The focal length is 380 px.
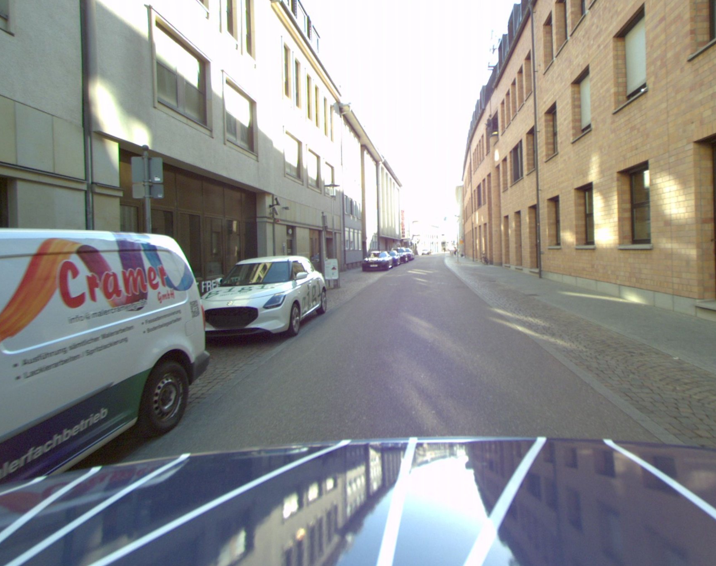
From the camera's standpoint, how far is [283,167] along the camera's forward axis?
55.5 feet

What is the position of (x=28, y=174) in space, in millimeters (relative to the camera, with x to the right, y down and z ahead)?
(-4995, -1715, 6570)

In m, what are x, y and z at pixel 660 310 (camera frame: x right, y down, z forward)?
(6.89, 0.65, 7.79)

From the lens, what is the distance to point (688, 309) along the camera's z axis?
22.6ft

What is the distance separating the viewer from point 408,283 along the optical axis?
16989mm

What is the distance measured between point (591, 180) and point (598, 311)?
15.1 ft

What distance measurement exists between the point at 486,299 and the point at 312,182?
12873 mm

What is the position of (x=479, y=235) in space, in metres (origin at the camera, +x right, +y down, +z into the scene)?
(11.73, -4.58, 34.61)

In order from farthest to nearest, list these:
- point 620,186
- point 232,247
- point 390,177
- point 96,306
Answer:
point 390,177, point 232,247, point 620,186, point 96,306

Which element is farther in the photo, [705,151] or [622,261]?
[622,261]

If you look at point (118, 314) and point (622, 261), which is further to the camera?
point (622, 261)

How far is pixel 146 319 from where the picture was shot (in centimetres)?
363

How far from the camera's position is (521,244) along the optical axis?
21.1 meters

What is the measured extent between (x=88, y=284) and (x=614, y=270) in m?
11.4

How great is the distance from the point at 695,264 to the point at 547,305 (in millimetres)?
3948

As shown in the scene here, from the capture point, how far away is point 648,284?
321 inches

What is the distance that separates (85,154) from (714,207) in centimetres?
1198

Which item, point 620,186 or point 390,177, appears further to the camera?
point 390,177

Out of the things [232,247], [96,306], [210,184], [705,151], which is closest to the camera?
[96,306]

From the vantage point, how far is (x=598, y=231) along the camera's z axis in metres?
10.6

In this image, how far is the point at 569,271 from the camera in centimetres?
1313

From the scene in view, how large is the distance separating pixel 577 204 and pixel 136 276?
13.2 m

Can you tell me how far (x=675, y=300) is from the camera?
7245 mm
